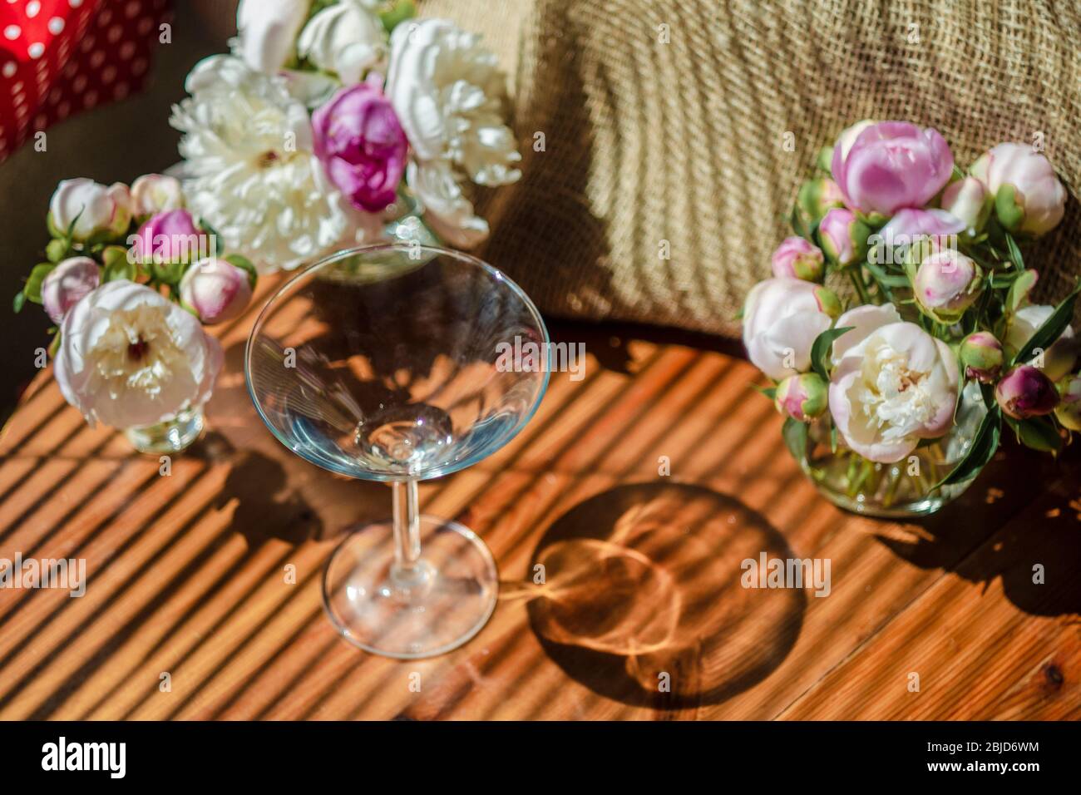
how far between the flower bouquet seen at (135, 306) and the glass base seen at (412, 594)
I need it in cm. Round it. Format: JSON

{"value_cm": 18}

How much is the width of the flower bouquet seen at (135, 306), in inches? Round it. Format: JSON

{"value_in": 4}

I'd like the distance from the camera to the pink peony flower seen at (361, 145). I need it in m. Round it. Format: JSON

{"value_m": 0.78}

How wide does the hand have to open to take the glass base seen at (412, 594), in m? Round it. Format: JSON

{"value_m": 0.06}

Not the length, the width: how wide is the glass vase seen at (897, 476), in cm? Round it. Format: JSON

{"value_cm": 8}

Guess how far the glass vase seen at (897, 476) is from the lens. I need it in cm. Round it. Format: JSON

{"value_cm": 84}

